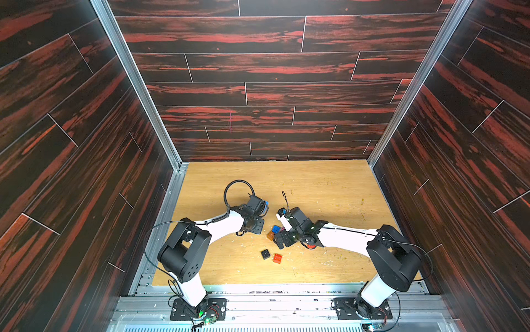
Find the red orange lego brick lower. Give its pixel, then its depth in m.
(277, 258), 0.857 m
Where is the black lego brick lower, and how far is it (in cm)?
(265, 253), 86.8 cm
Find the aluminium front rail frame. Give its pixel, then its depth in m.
(252, 307), 0.769 m
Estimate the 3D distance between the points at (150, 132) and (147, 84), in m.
0.22
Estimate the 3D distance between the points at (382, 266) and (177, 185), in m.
1.05
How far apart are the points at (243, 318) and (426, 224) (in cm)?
81.7
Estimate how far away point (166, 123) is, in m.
1.04
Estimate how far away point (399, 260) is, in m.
0.48
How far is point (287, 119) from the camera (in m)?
1.00
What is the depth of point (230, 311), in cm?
76.1
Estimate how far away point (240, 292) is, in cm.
81.9
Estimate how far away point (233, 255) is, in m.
0.89
